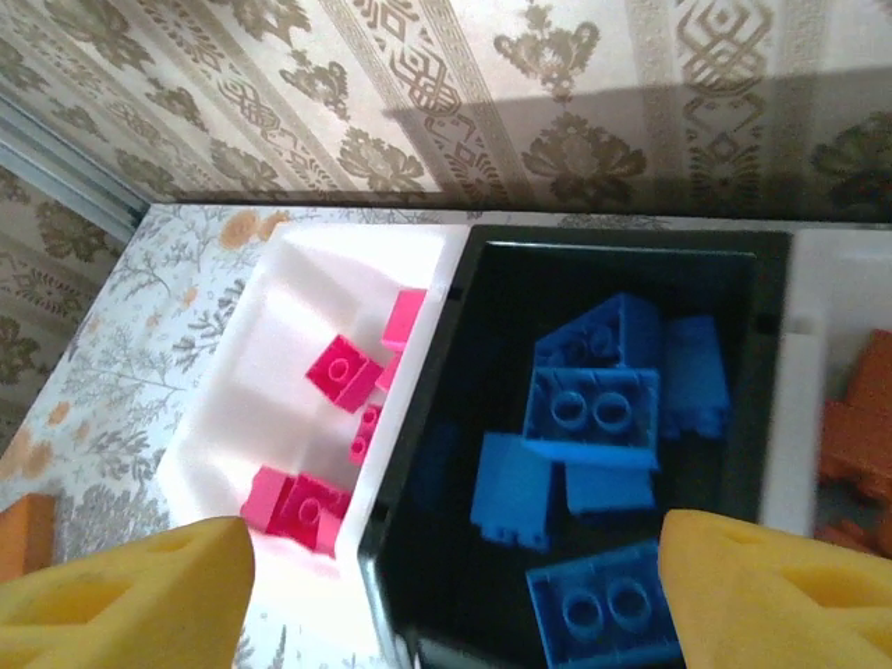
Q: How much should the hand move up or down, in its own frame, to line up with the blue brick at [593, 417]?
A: 4.3 cm down
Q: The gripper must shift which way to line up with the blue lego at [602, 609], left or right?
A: Right
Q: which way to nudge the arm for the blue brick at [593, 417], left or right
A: Right
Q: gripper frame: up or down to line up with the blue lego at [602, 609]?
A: Down
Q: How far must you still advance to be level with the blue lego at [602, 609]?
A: 5.5 cm
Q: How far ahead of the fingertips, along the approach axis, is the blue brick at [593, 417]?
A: 10.2 cm
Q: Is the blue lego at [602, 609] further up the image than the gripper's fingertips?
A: No
